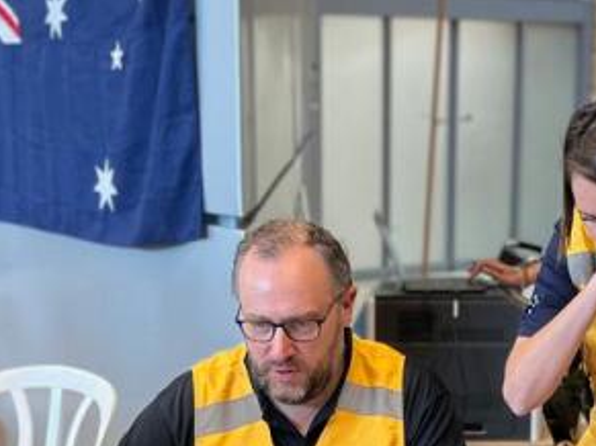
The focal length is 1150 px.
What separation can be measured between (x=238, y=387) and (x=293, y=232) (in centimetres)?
31

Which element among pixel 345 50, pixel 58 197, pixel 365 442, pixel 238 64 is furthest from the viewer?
pixel 345 50

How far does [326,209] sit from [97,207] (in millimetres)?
3063

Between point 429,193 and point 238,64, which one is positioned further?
point 429,193

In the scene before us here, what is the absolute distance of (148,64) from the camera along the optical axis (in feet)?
11.1

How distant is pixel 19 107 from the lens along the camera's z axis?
4.12 meters

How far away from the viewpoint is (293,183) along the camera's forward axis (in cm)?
471

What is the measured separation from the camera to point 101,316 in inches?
150

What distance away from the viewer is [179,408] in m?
2.17

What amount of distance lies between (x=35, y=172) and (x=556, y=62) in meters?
4.11

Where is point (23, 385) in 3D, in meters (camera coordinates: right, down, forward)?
(-0.73, 0.44, 3.11)

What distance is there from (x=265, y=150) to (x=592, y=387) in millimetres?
1615

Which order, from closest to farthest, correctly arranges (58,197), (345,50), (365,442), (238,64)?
(365,442), (238,64), (58,197), (345,50)

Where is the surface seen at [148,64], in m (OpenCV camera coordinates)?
(-0.43, -0.46, 3.38)

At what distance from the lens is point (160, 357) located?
3501 millimetres

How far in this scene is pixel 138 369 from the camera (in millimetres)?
3623

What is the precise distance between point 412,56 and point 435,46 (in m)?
0.15

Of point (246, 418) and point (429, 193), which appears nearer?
point (246, 418)

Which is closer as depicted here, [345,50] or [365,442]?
[365,442]

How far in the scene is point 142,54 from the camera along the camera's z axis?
339 centimetres

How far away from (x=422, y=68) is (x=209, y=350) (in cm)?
389

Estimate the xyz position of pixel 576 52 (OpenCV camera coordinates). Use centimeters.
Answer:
(174, -107, 711)

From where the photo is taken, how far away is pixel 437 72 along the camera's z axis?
21.3 feet
